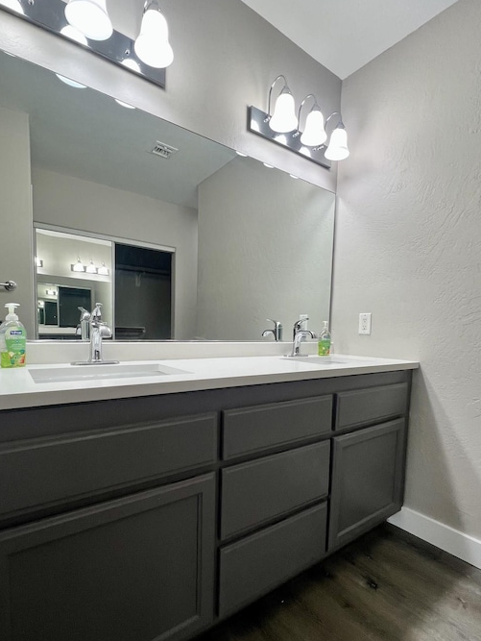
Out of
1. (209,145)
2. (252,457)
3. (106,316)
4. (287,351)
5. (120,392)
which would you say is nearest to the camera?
(120,392)

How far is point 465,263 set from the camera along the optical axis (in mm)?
1502

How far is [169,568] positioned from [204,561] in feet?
0.37

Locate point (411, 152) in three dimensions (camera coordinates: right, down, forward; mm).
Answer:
(832, -800, 1732)

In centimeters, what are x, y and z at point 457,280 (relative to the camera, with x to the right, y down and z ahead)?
(97, -17, 152)

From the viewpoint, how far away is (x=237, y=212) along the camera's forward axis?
1.76 metres

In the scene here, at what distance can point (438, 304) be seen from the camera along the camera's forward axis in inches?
62.1

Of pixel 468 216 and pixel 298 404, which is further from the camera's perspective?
pixel 468 216

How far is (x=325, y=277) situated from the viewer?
205 centimetres

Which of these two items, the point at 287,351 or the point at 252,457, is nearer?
the point at 252,457

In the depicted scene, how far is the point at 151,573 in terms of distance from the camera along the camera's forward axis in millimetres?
794

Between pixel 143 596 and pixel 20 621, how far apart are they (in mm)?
267

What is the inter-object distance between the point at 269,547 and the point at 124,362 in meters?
0.84

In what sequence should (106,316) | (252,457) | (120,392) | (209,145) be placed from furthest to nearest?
(209,145) > (106,316) > (252,457) > (120,392)

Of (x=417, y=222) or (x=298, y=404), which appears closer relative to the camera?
(x=298, y=404)

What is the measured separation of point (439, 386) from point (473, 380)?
0.15 meters

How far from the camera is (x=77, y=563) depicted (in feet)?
2.28

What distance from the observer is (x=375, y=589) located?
3.93 ft

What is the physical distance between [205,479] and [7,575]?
457 mm

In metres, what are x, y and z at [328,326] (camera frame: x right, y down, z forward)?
(0.54, 0.05, 2.06)

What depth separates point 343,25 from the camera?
1782 millimetres

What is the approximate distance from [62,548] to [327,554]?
100cm

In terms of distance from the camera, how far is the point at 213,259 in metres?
1.64
